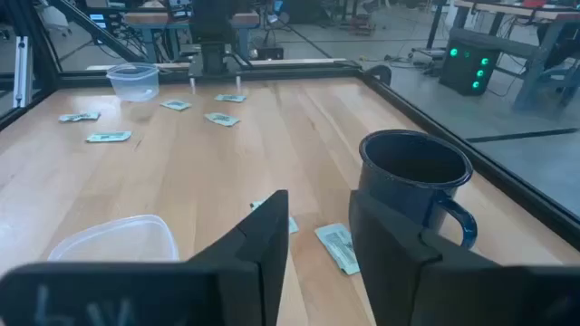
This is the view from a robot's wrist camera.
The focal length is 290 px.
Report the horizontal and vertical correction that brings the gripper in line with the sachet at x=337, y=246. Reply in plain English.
It needs 0.036 metres right and 0.130 metres down.
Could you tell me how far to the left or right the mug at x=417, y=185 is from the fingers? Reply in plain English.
Estimate: 0.101 metres right.
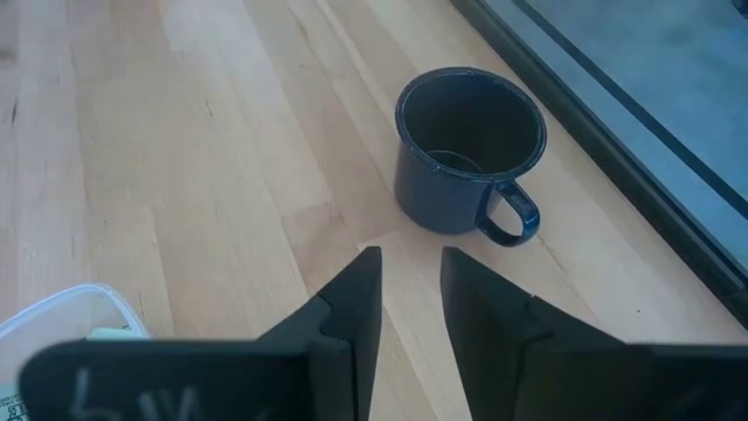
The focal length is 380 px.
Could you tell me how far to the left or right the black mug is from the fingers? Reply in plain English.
Estimate: 0.070 metres right.
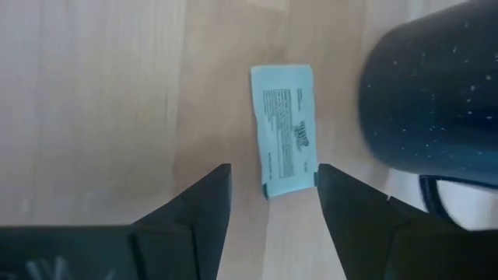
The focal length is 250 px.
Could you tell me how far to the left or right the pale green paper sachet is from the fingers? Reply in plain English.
Estimate: 0.007 metres right.
